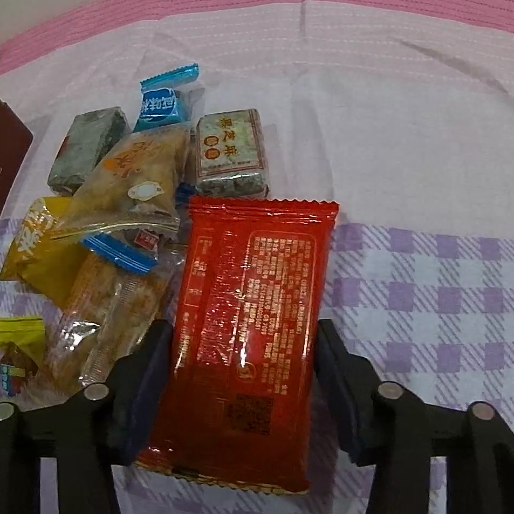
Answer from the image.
### Looking at the red packet at column 247, row 322, how wide is it in mm?
That'd be about 47 millimeters.

